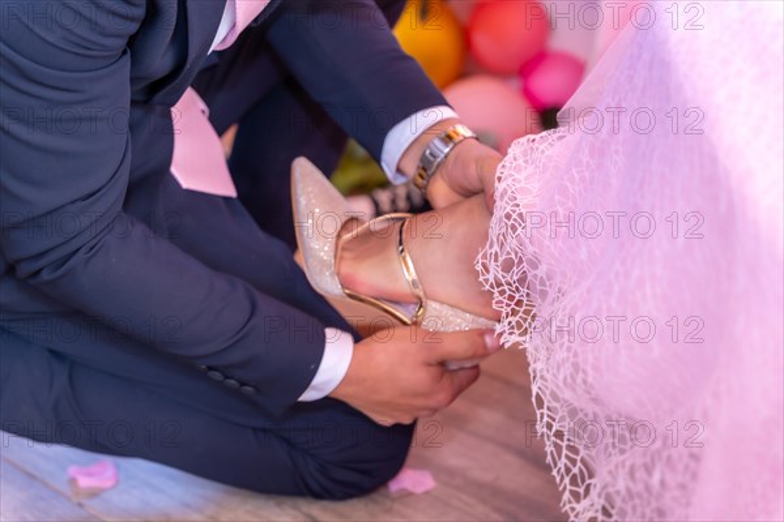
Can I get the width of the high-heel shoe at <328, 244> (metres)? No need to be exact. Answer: 0.1 m
